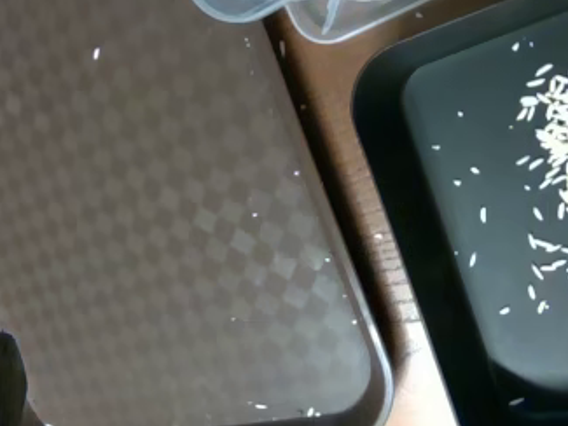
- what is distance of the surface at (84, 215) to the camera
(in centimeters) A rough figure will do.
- It's 34 cm away.
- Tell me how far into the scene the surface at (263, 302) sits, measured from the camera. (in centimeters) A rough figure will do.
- It's about 30 cm away.
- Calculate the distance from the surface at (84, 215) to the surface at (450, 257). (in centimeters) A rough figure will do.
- Roughly 21 cm in a straight line.
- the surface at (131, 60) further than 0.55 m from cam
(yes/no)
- No
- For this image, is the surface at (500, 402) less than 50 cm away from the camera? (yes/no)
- Yes
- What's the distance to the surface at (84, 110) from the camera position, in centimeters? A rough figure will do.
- 32 cm, roughly.
